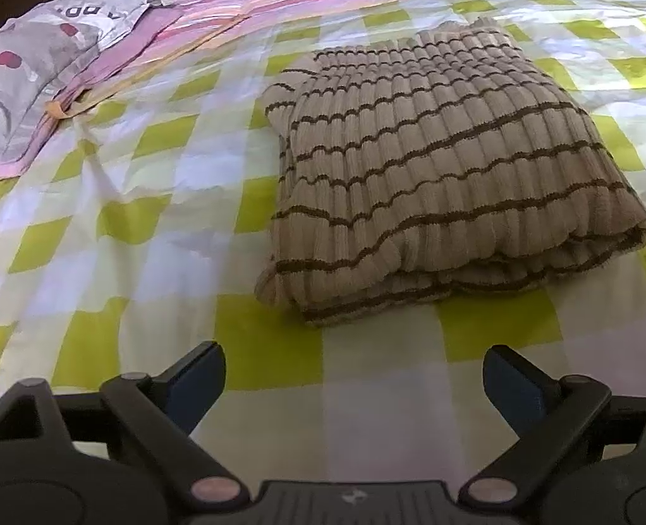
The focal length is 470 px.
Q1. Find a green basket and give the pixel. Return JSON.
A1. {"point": null}

Q2. Locate a checked sheet and estimate the distance from the camera (mm). Return JSON.
A2. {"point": [128, 258], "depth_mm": 291}

Q3. How far away from the viewer does pixel 573,331 sit? Use mm. Return JSON.
A3. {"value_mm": 195}

Q4. In the actual world, pixel 143,246 is how far from pixel 176,75? Use mm. Return JSON.
A4. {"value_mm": 339}

